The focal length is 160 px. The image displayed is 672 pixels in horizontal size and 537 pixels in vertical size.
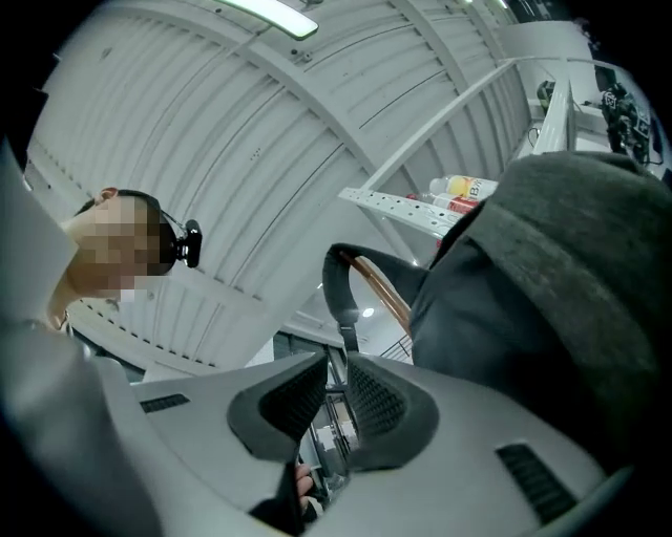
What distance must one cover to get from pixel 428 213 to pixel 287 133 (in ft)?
4.708

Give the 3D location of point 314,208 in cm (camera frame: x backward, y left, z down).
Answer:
(-146.1, 21.8, -60.7)

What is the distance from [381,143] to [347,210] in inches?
31.17

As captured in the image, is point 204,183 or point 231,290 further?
point 231,290

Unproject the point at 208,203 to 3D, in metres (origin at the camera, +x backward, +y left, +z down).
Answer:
(-1.099, 1.117, -0.585)

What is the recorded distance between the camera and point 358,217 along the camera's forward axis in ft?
5.399

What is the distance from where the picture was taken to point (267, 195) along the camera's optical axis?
1260mm

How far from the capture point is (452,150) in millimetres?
488

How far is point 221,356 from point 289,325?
265.2cm

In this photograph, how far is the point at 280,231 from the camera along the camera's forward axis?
145.9cm

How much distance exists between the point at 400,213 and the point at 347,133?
1.247 meters

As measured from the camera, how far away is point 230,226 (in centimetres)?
126.5

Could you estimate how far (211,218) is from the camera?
1.167m

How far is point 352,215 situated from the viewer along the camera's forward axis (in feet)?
5.302

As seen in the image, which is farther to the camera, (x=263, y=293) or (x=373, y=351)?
(x=373, y=351)

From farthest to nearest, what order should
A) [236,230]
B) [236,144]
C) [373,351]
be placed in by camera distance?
[373,351]
[236,230]
[236,144]

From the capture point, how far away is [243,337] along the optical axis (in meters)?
1.880
